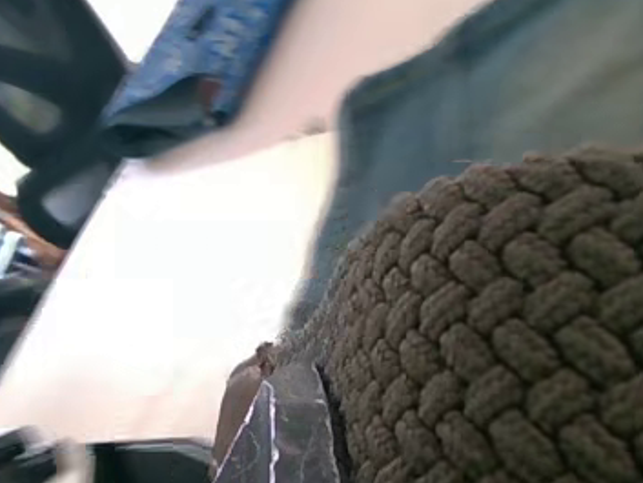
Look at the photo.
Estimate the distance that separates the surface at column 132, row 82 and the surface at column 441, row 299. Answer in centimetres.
Roughly 69 cm.

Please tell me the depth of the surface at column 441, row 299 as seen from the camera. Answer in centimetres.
Its depth is about 7 cm.

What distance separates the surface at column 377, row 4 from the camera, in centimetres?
Estimated at 50 cm.

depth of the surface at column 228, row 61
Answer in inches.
Estimated at 24 in.

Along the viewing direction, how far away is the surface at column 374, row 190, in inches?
The depth is 14 in.

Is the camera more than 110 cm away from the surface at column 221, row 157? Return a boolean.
false

